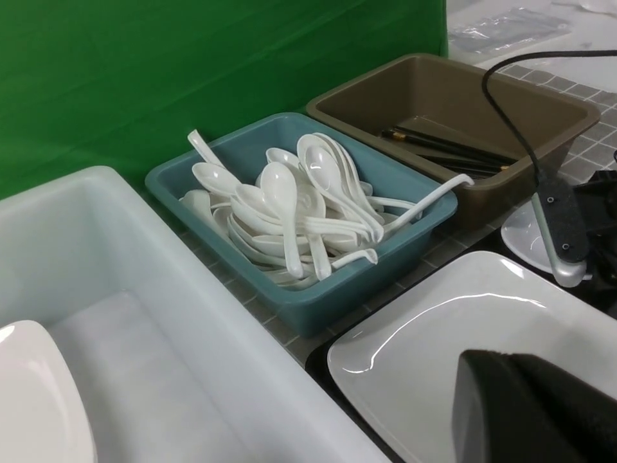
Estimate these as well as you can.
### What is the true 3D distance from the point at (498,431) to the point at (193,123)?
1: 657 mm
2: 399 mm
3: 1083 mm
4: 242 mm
1

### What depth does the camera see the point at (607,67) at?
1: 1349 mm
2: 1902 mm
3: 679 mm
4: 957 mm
4

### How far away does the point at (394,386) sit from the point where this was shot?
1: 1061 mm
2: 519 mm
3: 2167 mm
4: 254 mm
2

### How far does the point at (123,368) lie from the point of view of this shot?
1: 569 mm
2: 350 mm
1

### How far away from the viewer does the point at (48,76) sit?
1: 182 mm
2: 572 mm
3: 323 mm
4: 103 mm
2

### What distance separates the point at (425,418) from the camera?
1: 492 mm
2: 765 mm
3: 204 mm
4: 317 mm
1

